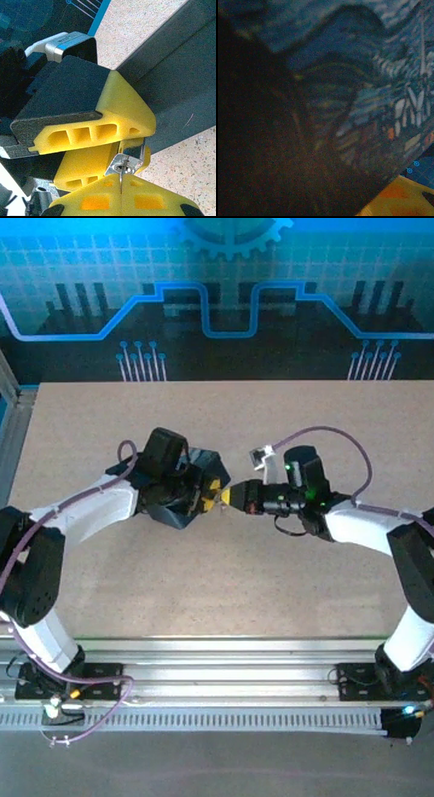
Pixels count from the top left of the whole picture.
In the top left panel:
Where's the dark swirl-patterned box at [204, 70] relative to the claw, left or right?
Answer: right
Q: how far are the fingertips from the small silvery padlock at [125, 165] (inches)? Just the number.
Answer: 0.4
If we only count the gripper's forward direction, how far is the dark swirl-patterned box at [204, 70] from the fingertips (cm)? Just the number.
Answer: 3.9
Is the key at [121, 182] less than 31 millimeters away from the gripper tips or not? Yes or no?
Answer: yes
